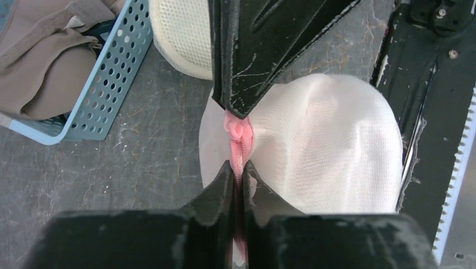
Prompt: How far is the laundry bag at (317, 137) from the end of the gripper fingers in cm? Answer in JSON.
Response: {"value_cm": 5.7}

